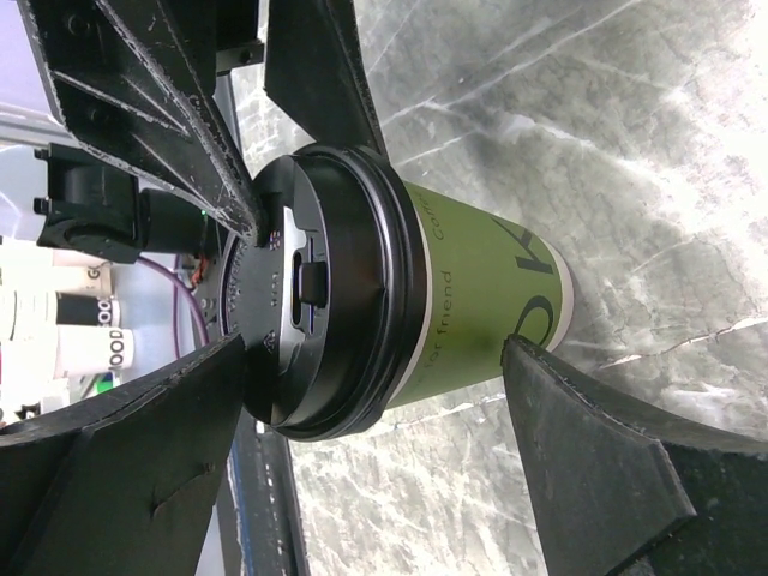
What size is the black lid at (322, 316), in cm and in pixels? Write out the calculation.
Physical size ≈ 8.0 cm
Opposite edges: (316, 439), (331, 148)
Size in the image = √((331 − 316)² + (439 − 148)²) = 291 px
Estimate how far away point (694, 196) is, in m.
0.161
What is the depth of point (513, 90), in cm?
21.9
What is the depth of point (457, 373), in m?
0.146
